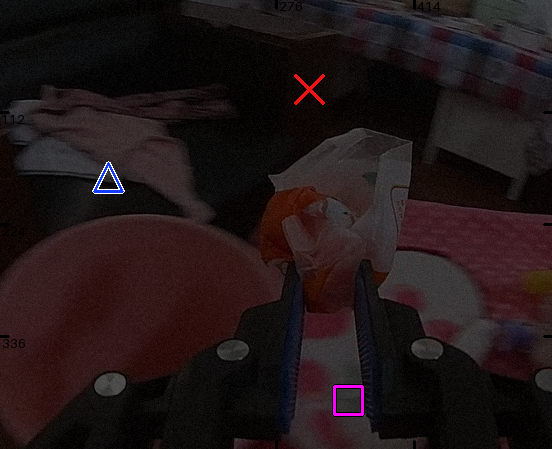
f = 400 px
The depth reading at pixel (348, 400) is 25.4 centimeters.
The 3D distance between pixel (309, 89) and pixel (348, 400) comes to 73.4 centimeters.
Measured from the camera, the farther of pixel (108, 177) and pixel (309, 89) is pixel (309, 89).
